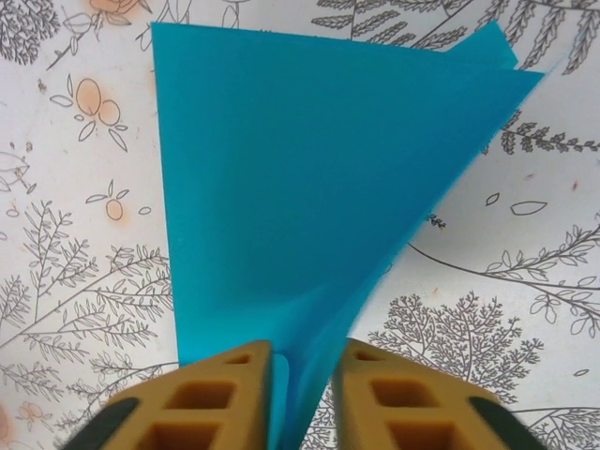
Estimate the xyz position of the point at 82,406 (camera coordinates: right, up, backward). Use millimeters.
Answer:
(-112, -94, -188)

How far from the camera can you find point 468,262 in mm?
110

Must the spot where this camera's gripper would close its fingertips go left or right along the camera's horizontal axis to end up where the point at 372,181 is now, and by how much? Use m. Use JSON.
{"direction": "right", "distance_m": 0.020}

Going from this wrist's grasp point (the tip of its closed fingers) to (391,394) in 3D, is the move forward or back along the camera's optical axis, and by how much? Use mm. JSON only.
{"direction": "back", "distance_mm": 28}

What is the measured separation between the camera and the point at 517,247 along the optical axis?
105mm

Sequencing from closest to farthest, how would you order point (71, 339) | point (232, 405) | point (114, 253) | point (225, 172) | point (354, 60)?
point (232, 405) < point (354, 60) < point (225, 172) < point (114, 253) < point (71, 339)

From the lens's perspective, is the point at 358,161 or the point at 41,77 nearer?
the point at 358,161

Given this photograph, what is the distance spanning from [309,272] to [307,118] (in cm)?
4.8

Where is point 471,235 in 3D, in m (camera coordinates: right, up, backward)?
(0.050, -0.003, -0.108)

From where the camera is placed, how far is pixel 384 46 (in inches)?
3.93

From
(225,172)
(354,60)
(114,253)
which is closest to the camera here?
(354,60)

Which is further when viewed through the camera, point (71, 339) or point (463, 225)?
point (71, 339)

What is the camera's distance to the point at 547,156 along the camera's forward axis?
96mm

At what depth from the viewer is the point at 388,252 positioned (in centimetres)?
11.3

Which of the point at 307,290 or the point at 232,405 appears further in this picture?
the point at 307,290

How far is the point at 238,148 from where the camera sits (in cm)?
11.6

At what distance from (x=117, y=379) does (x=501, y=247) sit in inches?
6.81

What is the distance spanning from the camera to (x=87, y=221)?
0.151 m

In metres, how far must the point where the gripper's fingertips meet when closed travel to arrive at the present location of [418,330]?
0.047

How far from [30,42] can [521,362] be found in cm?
20.2

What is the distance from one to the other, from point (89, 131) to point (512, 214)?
0.481 feet

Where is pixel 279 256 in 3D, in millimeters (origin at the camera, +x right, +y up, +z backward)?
(-7, -11, -121)

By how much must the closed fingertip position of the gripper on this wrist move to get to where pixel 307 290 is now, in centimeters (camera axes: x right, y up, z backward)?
(0.1, 1.2, -2.8)

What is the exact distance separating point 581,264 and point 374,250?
56mm

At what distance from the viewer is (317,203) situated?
112mm

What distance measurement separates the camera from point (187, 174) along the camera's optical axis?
127 mm

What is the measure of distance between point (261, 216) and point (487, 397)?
7.9cm
